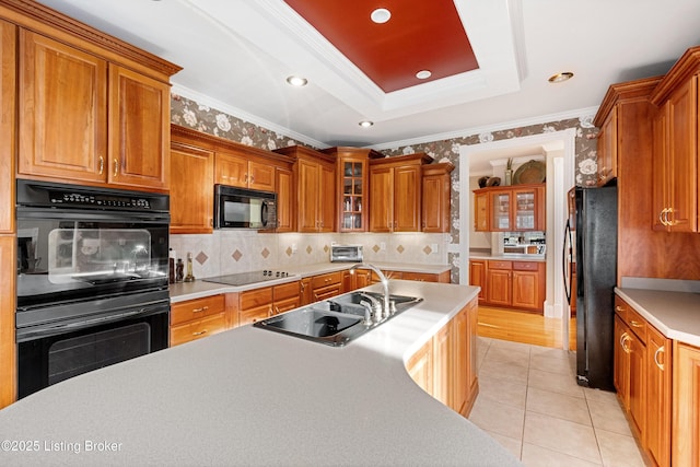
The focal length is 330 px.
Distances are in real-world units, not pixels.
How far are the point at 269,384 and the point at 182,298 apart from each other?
1.65m

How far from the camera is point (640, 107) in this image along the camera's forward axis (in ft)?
8.27

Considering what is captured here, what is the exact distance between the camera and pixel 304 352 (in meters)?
1.17

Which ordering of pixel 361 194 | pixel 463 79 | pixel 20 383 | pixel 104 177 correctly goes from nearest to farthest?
1. pixel 20 383
2. pixel 104 177
3. pixel 463 79
4. pixel 361 194

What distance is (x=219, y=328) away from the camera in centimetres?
259

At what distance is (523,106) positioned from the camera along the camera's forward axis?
129 inches

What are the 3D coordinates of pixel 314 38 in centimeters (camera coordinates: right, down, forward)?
(-23, -124, 209)

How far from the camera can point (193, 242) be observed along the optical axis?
9.82ft

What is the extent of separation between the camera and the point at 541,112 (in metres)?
3.44

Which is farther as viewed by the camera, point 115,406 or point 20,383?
point 20,383

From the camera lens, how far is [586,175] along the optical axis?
3.38 metres

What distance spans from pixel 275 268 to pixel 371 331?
2.59 metres

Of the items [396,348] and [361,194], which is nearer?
[396,348]

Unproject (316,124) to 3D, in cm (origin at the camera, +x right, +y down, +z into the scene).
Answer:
(-39, -127, 381)

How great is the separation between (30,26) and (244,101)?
5.59 feet

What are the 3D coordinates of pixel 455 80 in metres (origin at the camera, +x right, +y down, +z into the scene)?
(0.88, -1.28, 2.73)

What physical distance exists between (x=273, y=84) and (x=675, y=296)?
11.1ft

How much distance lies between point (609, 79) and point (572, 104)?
0.53 meters

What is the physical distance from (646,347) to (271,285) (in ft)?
8.75

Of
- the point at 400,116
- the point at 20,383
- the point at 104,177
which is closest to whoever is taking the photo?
the point at 20,383

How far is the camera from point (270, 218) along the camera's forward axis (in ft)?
11.0

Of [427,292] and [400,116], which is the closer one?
[427,292]

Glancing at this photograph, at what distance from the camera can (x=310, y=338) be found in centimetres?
131
